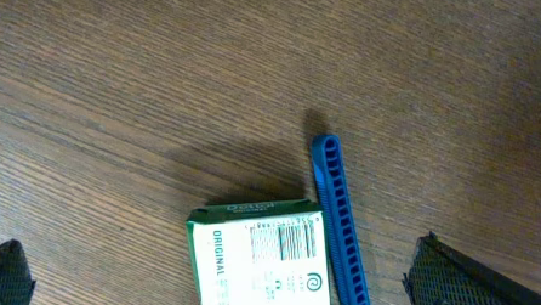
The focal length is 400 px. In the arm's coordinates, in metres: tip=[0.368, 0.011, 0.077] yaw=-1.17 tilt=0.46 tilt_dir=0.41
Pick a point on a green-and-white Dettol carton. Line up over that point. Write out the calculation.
Green-and-white Dettol carton: pixel (258, 253)
Where the gripper would land: (221, 194)
Error right in the image ~ 0.015 m
Error up in the image ~ -0.017 m
Image right, in the arm's axes = (cos(yaw), sin(yaw)) = (cos(-1.17), sin(-1.17)) = (0.390, -0.921)
Image up, in the arm's axes = (-sin(yaw), cos(yaw)) = (0.921, 0.390)
Move = error right * image right + error up * image up = 0.015 * (0.390, -0.921) + (-0.017) * (0.921, 0.390) = (-0.010, -0.020) m
Target = tip + move = (0.368, 0.011) + (-0.010, -0.020) = (0.358, -0.009) m
Length of the move = sqrt((-0.010)**2 + (-0.020)**2) = 0.022 m
Already lined up (within 0.02 m)? 0.022 >= 0.02, so no
